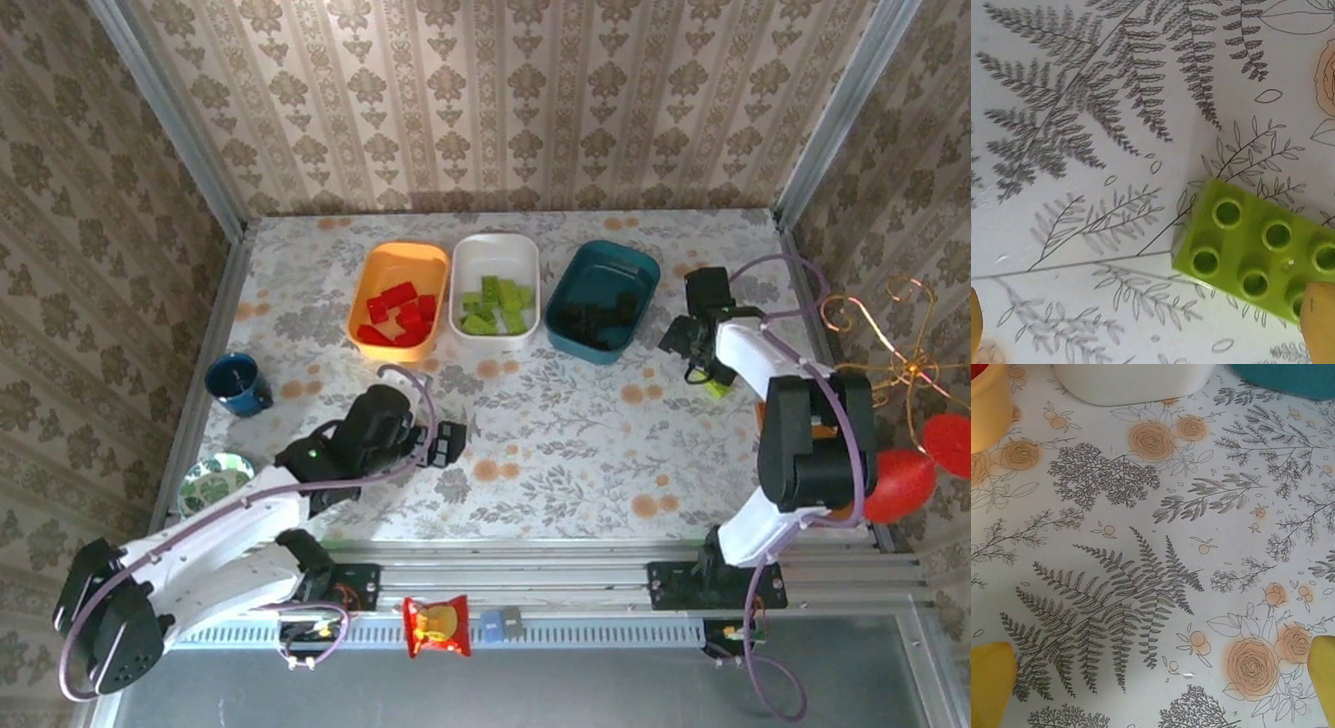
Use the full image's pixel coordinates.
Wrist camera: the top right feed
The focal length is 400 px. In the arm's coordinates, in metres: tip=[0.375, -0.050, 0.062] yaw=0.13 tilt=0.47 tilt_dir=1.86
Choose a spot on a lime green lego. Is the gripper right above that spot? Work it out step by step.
Lime green lego: at (1283, 262)
Going straight down, the gripper lands at: (1150, 258)
Error right in the picture ≈ 0.041 m
Error up in the picture ≈ 0.004 m
Picture right, in the arm's axes = (cos(yaw), sin(yaw)) = (cos(0.13), sin(0.13)) = (0.992, 0.130)
Picture up, in the arm's axes = (-sin(yaw), cos(yaw)) = (-0.130, 0.992)
Move = error right · picture right + error up · picture up = 0.041 · (0.992, 0.130) + 0.004 · (-0.130, 0.992) = (0.040, 0.009) m
New position = tip + move = (0.375, -0.050) + (0.040, 0.009) = (0.415, -0.041) m
Distance to move = √(0.040² + 0.009²) = 0.041 m
Lined up (within 0.02 m)? 0.041 ≥ 0.02, so no
